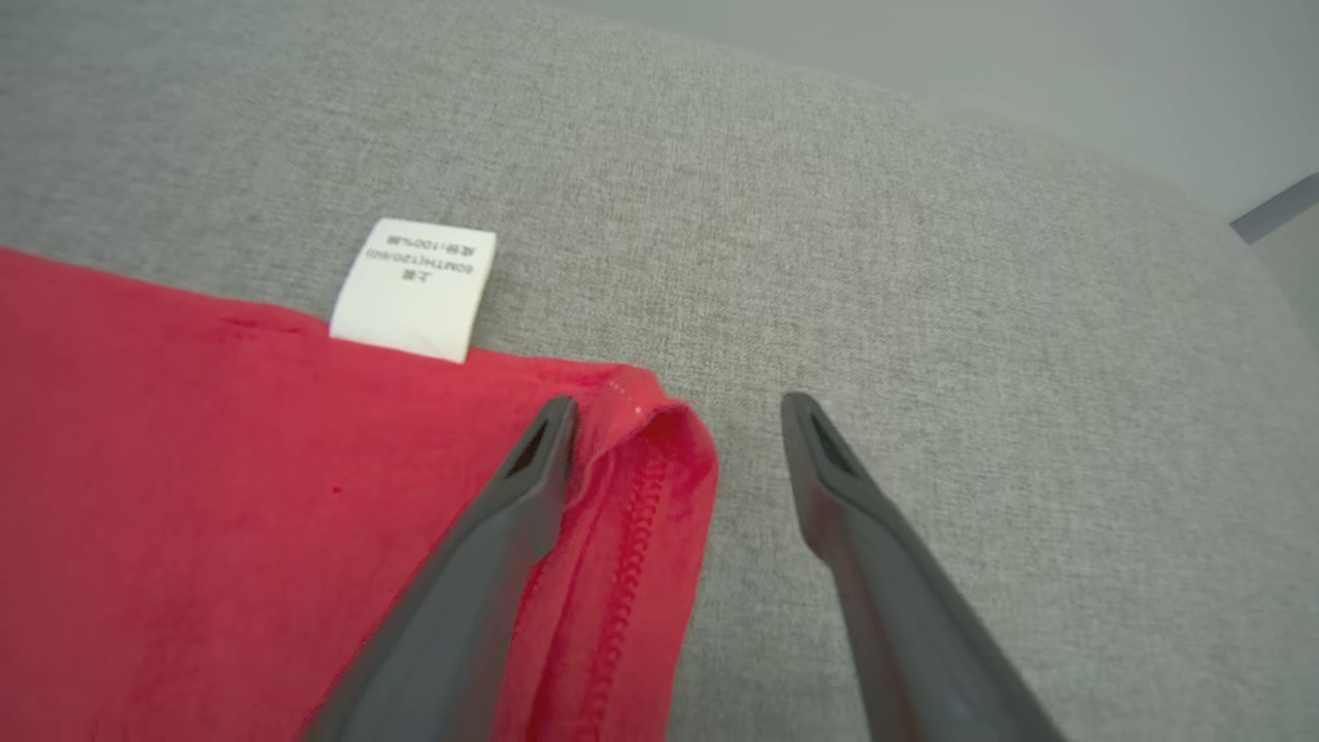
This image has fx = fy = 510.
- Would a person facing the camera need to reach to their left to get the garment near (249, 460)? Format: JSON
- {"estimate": "no"}
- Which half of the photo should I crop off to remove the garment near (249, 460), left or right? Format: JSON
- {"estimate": "left"}
